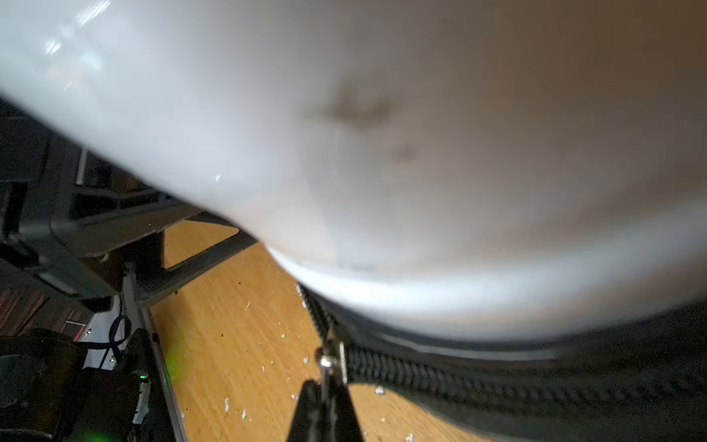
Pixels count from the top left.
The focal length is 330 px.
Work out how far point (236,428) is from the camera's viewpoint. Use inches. ~10.3 in
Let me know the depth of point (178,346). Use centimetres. ~35.3 cm
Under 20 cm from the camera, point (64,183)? yes
